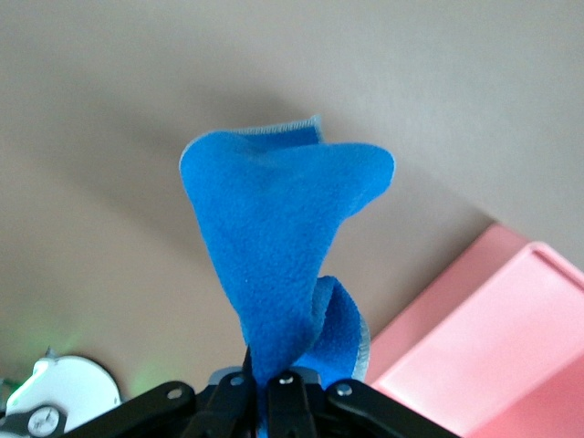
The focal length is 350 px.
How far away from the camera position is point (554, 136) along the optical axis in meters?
0.410

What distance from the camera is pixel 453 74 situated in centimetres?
40.6

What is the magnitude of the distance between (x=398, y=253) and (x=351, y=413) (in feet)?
1.329

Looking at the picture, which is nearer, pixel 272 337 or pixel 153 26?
pixel 272 337

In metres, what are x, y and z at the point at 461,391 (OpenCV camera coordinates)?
(0.257, 0.264, 0.538)

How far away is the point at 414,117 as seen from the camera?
42.7cm

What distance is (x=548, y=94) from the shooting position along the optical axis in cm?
39.7

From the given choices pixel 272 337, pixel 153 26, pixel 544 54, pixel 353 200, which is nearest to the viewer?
pixel 272 337

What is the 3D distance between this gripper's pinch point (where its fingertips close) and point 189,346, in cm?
48.4

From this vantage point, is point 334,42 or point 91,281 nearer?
point 334,42

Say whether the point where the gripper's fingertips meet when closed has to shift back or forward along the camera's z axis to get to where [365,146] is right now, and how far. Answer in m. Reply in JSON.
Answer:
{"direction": "forward", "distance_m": 0.034}

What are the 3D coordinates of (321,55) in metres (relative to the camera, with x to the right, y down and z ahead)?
(0.033, -0.197, 0.420)

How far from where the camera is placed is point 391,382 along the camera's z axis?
0.552m

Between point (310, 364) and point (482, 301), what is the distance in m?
0.426

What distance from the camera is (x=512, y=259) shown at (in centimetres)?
35.3

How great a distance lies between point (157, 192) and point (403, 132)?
1.146 ft

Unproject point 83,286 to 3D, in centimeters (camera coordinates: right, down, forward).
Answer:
(-35.3, 11.2, 58.7)

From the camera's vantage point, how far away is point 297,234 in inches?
5.79

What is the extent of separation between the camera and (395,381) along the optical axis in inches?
21.64

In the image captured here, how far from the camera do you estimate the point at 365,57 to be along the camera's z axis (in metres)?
0.413

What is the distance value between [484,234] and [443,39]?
23.8 cm

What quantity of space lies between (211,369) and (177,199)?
29.9cm

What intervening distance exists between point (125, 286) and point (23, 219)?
19.5 centimetres

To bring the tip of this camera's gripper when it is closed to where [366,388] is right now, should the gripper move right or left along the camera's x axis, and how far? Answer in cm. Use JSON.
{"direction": "right", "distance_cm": 3.3}

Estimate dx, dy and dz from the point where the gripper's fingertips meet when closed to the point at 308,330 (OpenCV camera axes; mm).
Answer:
(16, -20, -36)

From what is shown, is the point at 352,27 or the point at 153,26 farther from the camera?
the point at 153,26

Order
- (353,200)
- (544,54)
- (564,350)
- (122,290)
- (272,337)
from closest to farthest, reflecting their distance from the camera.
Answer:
(272,337), (353,200), (544,54), (564,350), (122,290)
